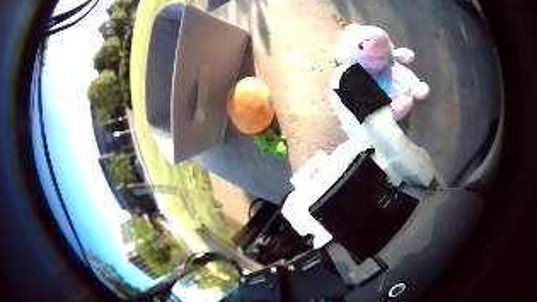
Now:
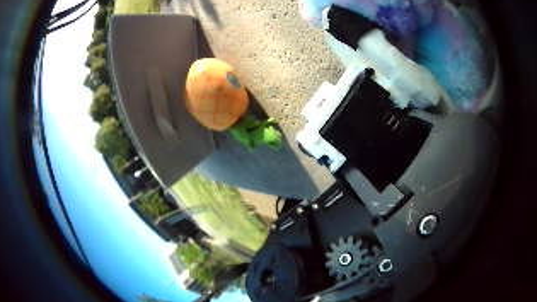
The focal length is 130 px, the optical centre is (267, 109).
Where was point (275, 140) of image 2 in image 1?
[282, 152]
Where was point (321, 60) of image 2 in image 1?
[332, 111]
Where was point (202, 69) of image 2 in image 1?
[253, 88]
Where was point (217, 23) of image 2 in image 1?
[267, 49]
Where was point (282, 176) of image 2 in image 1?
[271, 181]
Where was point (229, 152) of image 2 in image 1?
[235, 149]
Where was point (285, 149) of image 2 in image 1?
[286, 161]
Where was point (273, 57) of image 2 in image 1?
[301, 95]
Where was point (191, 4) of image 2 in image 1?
[248, 19]
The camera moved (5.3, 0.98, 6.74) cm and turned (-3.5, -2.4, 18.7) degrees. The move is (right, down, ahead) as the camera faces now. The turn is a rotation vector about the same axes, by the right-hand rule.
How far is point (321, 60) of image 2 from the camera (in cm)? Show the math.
Same point in image 1: (332, 111)
Lens distortion: small
With the camera's turn undone = (332, 111) rotated by (3.5, 2.4, -18.7) degrees = (335, 81)
Disparity in y = 81 − 60 = 21 px
Pixels from centre = 81 − 109 = -28 px
Depth = (focal length × move down − pixels from centre × move ahead) ÷ disparity = (130 × 0.98 − (-28) × 6.74) ÷ 21 = (127.4 − (-188.72)) ÷ 21 = 316.12 ÷ 21 = 15.1 cm
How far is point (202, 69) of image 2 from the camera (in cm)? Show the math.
Same point in image 1: (253, 88)
Lens distortion: too large to triangulate
Estimated depth ≈ 14.5 cm
